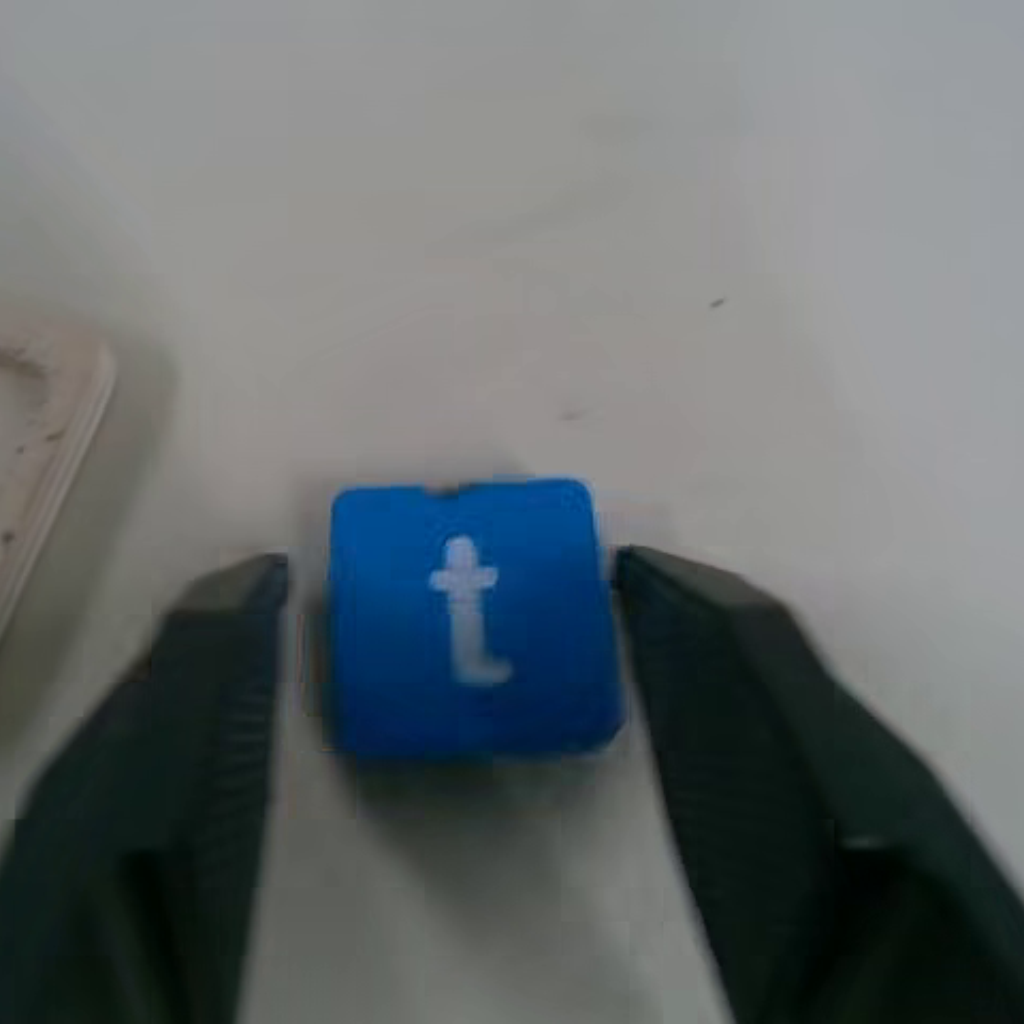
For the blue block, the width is three centimetres.
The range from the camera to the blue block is ten centimetres.
